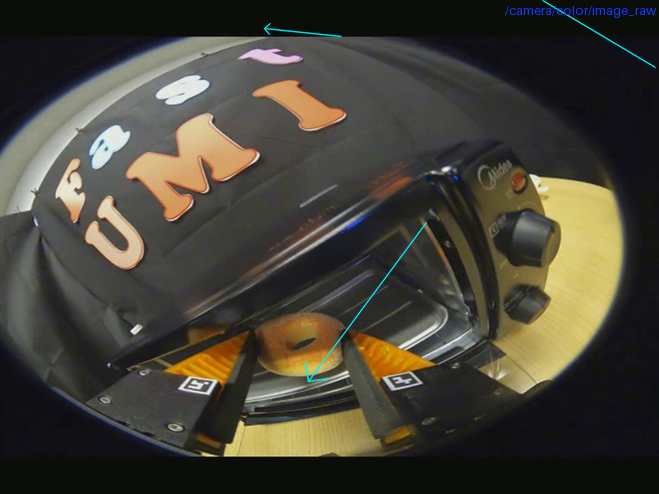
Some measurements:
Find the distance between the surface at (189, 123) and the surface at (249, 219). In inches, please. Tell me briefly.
They're about 15.5 inches apart.
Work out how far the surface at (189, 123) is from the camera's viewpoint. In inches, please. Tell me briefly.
About 14.7 inches from the camera.
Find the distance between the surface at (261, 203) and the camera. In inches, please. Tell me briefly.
It's about 19.0 inches away.
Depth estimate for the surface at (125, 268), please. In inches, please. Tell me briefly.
Roughly 19.5 inches.
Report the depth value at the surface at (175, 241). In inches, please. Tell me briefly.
About 19.2 inches.
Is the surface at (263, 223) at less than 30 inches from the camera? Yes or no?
yes
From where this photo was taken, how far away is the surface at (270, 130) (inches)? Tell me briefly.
The surface at (270, 130) sits about 16.7 inches away.
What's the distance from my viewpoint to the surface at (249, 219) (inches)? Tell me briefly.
Close to 19.4 inches.
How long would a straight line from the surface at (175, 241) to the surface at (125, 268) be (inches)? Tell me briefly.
Roughly 10.6 inches in a straight line.
